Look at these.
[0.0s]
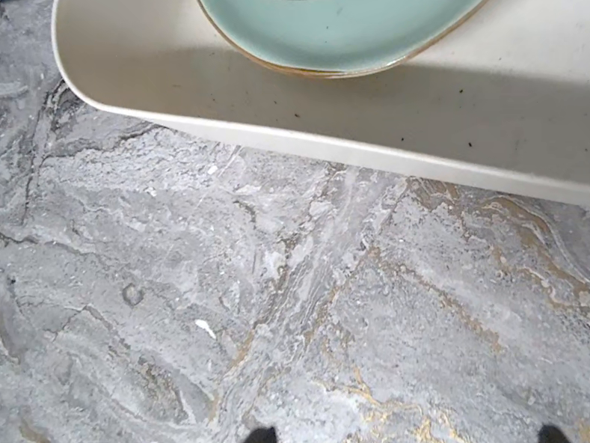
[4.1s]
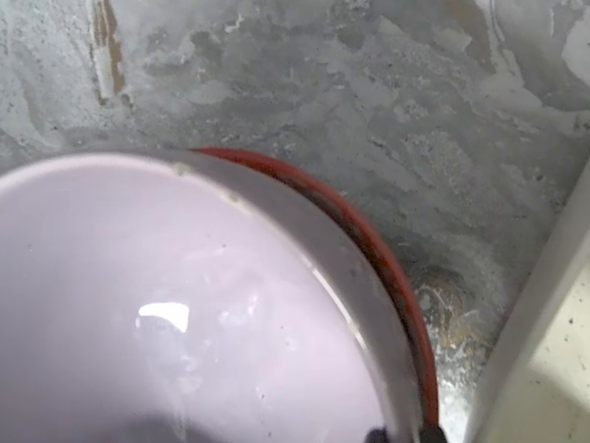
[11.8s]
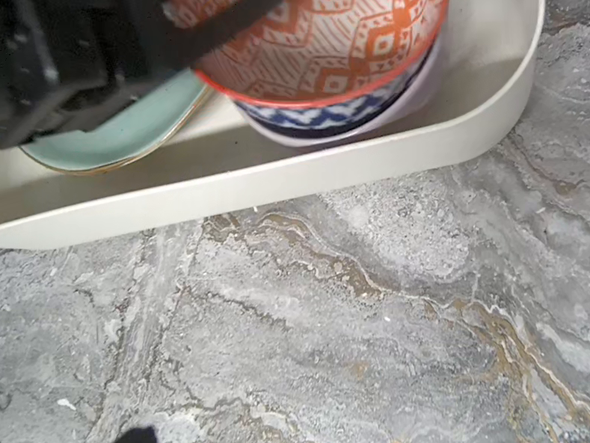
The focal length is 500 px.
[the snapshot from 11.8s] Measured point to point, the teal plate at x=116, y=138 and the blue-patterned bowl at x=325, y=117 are sixteen centimetres apart.
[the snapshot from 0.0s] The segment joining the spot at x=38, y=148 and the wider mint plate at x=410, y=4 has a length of twenty-six centimetres.
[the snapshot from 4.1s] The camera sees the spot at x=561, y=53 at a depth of fifteen centimetres.
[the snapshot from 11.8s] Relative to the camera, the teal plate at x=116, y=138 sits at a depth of thirty-three centimetres.
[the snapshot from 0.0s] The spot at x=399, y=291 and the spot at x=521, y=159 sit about eight centimetres from each other.
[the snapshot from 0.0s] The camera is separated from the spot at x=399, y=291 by twenty-four centimetres.
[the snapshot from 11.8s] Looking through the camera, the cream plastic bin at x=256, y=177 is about twenty-three centimetres away.
